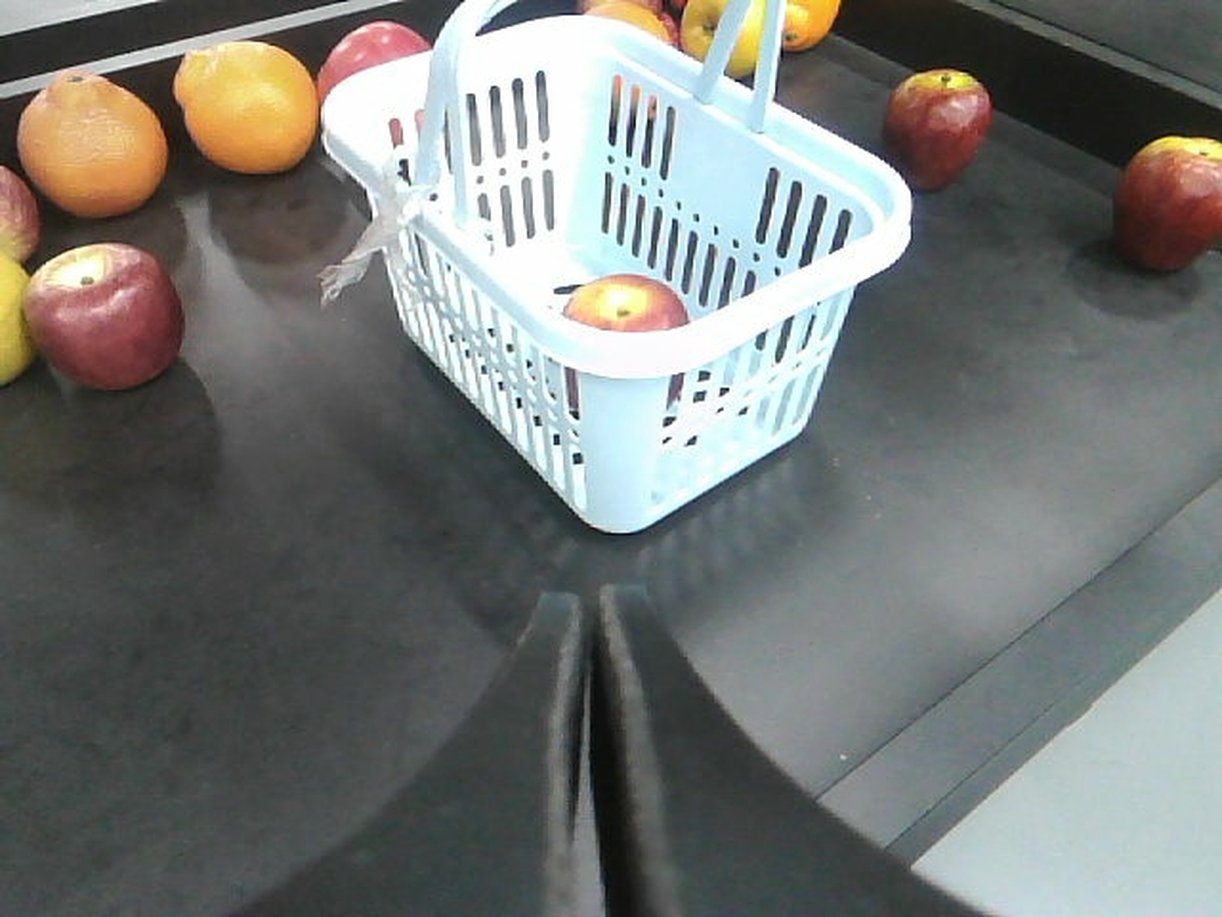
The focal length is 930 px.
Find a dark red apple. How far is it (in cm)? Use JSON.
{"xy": [379, 42], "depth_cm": 67.2}
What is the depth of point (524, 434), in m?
0.480
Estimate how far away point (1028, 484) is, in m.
0.501
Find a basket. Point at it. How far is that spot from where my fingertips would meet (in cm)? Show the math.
Where the fingertips would meet: at (586, 663), depth ≈ 12.0 cm
Basket: at (575, 151), depth ≈ 59.1 cm
Ahead = object depth - fingertip depth = 59.1 - 12.0 = 47.1 cm
Right of the fingertips ≈ -0.6 cm
Down from the fingertips ≈ -20.7 cm
Total distance = √(ahead² + right² + down²) = √(47.1² + (-0.6)² + (-20.7)²) = 51.5 cm
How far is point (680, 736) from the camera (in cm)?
8.1
